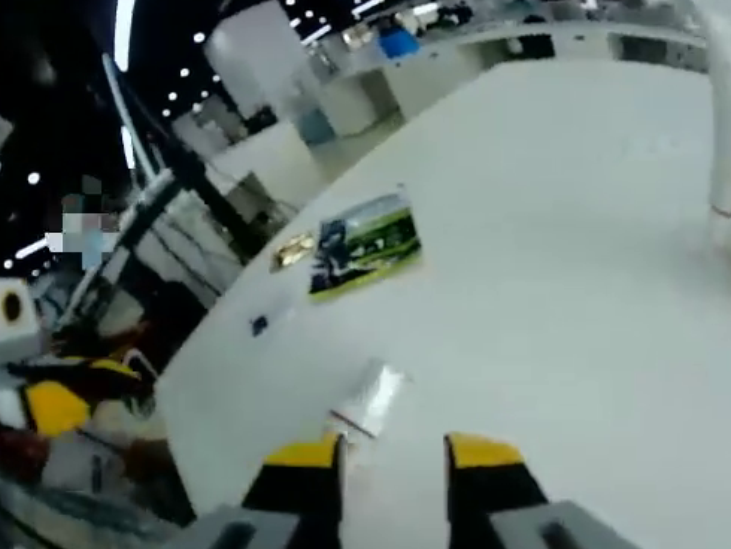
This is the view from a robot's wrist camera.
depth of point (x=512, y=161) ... 0.321m
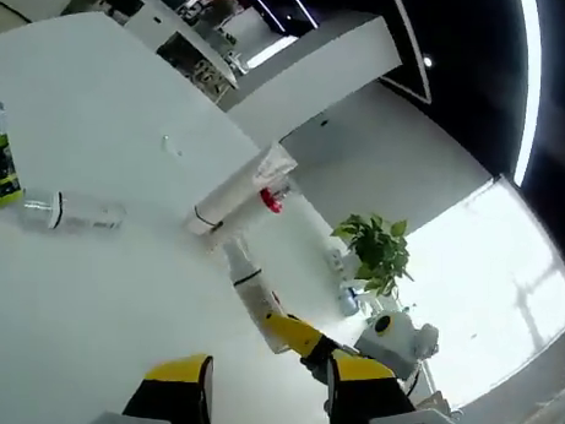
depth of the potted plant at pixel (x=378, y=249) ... 1.000m
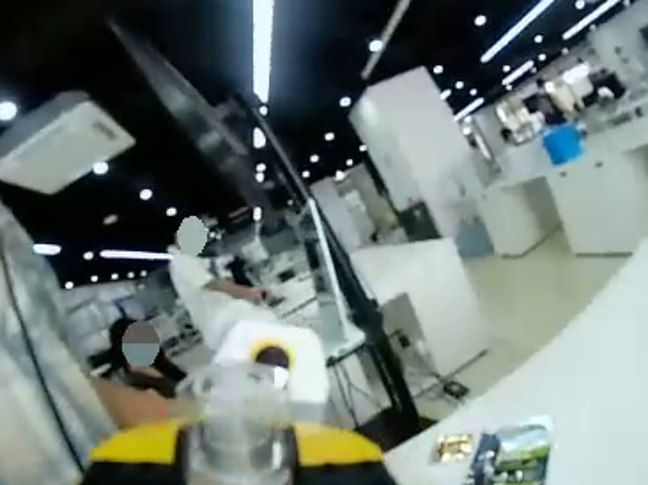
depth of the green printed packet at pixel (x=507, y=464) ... 0.375m
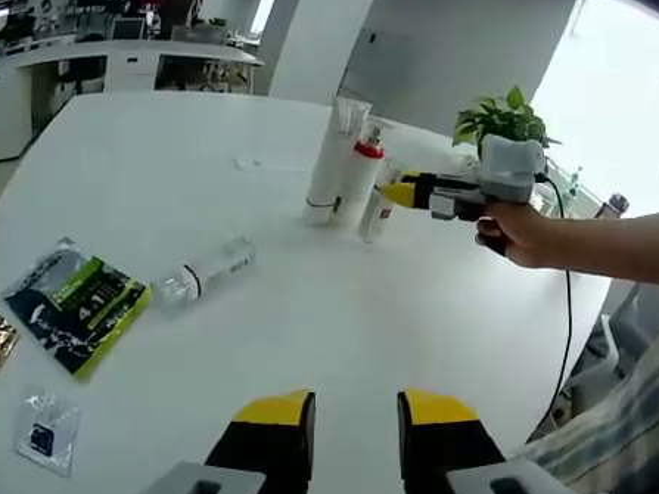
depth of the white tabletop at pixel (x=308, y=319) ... 0.310m
